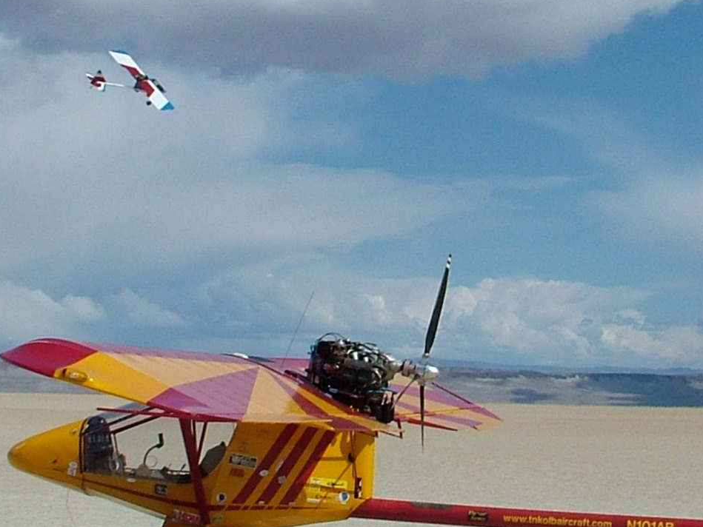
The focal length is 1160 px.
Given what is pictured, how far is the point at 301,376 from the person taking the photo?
14.7 metres

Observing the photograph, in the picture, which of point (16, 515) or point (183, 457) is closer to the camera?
point (183, 457)

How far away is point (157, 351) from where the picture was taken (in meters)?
13.7

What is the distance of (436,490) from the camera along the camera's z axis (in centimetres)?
2496

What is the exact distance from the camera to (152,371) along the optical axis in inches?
486

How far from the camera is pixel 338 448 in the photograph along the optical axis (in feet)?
45.2

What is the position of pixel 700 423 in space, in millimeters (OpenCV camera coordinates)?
(19869, 9105, 64805)

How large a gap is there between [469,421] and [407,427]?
28689 mm

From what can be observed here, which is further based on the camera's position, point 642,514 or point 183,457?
point 642,514

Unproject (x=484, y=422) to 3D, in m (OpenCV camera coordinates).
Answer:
(1.94, 2.33, 16.87)

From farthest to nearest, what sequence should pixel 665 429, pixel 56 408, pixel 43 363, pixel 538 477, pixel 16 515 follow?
pixel 56 408 > pixel 665 429 > pixel 538 477 > pixel 16 515 > pixel 43 363

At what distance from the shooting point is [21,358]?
1142 centimetres

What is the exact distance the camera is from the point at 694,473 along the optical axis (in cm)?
3032

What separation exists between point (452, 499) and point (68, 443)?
1115 cm

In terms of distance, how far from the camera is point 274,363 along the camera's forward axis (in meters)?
15.8

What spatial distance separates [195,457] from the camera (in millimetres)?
13276

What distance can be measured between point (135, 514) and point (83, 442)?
743cm

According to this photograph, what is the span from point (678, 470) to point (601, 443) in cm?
1205

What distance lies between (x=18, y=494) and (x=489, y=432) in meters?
27.1

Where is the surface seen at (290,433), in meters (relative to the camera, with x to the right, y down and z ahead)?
(-0.70, 1.97, 13.50)

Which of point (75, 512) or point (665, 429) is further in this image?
point (665, 429)

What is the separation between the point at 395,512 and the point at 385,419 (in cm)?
110

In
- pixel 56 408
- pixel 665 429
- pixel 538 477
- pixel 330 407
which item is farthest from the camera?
pixel 56 408
